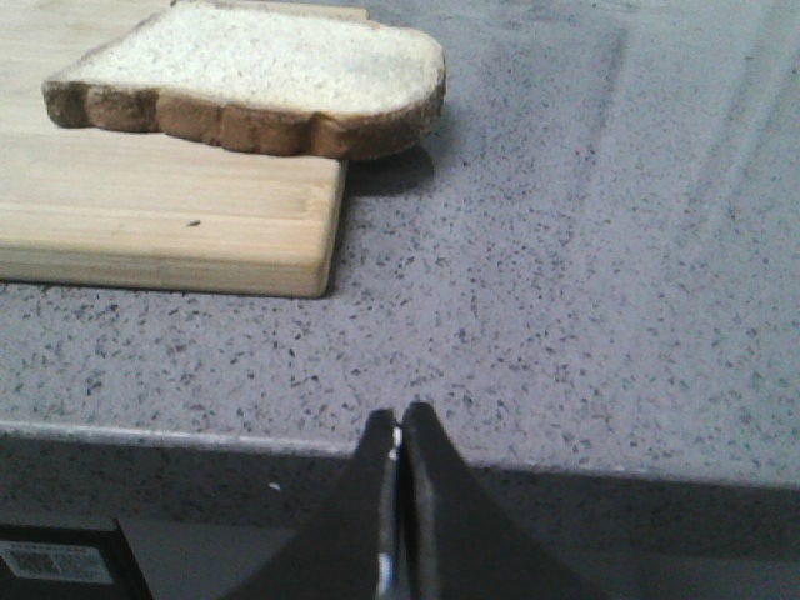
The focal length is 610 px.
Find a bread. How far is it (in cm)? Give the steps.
Pixel: (256, 75)
Endpoints: (70, 65), (445, 90)
Apparent span = √((445 − 70)² + (90 − 65)²) = 376 px
Physical span ≈ 14.4 cm
Distance = focal length × physical span ÷ apparent span = 610 × 14.4 ÷ 376 = 23.4 cm
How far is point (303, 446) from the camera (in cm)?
15.3
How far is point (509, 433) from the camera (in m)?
0.16
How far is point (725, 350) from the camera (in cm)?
18.6
